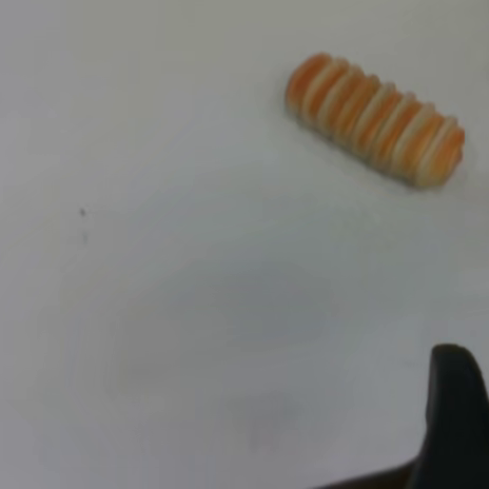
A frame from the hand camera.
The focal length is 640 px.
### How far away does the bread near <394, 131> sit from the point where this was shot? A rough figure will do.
449 mm

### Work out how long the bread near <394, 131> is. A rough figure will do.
134 mm

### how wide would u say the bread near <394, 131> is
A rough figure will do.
57 mm

